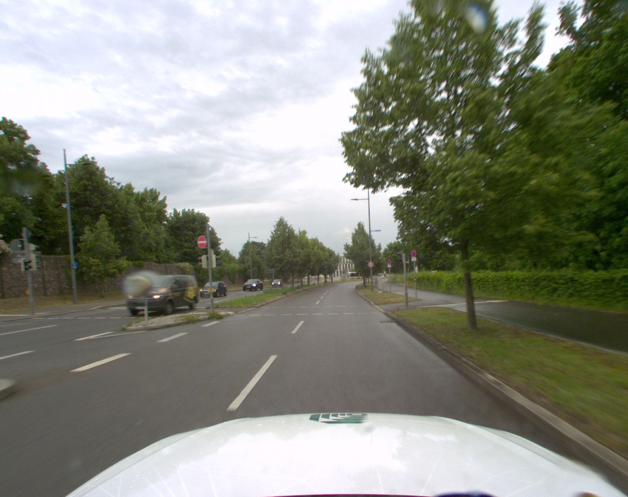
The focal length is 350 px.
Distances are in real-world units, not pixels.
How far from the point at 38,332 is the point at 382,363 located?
39.7ft

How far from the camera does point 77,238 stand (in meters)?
34.0

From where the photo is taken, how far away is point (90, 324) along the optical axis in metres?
14.3

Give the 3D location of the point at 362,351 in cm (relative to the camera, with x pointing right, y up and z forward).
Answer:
(104, -215, 728)

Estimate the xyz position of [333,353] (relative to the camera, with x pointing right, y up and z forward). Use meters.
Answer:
(0.41, -2.16, 7.24)

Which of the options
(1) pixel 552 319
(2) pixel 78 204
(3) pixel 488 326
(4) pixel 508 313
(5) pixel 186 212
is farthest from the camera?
(5) pixel 186 212

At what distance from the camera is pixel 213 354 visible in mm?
7486

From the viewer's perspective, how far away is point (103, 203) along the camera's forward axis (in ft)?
117

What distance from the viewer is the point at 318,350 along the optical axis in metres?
7.51

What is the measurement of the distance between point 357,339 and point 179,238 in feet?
170

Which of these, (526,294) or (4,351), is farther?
(526,294)

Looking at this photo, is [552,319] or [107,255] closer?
[552,319]

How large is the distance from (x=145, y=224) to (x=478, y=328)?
45206mm

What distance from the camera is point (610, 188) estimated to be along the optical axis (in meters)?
11.9

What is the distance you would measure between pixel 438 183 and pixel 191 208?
56901 mm

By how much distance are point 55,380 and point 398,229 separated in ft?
27.6

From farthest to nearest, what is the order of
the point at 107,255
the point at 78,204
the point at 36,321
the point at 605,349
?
the point at 78,204 > the point at 107,255 > the point at 36,321 > the point at 605,349

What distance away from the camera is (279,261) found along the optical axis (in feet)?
124

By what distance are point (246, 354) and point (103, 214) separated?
34081 mm

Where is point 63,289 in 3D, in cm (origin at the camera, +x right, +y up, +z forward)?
(-1817, -305, 2675)

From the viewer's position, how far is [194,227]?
56.7 meters

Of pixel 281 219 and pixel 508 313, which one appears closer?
pixel 508 313

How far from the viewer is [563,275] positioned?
41.6 ft
